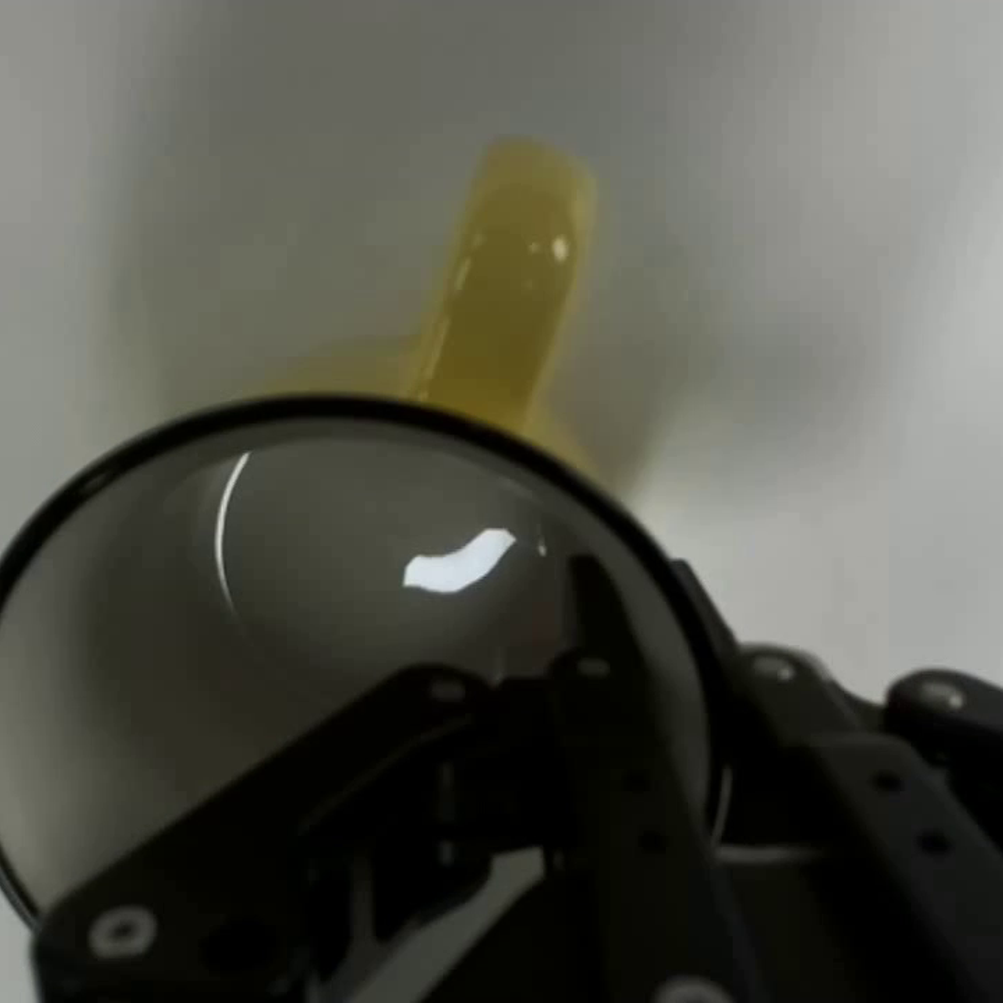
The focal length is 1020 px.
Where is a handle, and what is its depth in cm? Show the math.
Position in the image: (513, 272)
Edges: (450, 264), (571, 302)
Size in pixels = sqrt((571 - 450)**2 + (302 - 264)**2) = 127 px
True size ~ 2.2 cm
Distance = focal length * true size / size in pixels = 1020 * 2.2 / 127 = 17.7 cm
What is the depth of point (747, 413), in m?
0.180
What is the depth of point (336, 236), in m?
0.175
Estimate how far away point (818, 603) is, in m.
0.191
